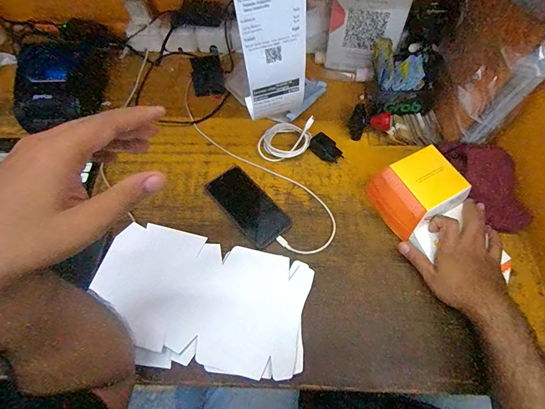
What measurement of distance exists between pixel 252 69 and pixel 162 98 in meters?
0.34

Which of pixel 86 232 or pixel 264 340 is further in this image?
pixel 264 340

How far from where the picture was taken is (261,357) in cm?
44.9

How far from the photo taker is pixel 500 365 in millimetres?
371

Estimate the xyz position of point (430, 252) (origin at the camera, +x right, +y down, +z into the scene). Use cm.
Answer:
(23.9, 7.2, 49.0)

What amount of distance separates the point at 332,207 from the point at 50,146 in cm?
44.0

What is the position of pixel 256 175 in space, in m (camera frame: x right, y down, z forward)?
(-0.031, -0.055, 0.603)

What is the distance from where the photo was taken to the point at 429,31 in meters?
0.64

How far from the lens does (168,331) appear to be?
46.2cm

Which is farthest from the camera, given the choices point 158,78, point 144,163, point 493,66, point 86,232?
point 158,78

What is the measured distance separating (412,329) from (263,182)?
0.34 metres

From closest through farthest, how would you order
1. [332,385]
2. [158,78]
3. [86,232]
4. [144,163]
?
[86,232], [332,385], [144,163], [158,78]

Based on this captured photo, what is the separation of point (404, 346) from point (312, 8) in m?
0.67

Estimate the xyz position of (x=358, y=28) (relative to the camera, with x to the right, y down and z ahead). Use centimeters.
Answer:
(17.3, -35.5, 65.4)

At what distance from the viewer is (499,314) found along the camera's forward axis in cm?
38.9

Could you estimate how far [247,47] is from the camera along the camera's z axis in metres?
0.39

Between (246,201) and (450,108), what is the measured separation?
398 mm

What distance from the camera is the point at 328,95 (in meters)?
0.70

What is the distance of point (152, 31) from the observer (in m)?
0.74

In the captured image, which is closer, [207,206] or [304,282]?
[304,282]

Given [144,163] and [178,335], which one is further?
[144,163]

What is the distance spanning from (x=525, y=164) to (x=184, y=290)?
22.76 inches

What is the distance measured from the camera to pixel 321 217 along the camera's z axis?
1.832ft
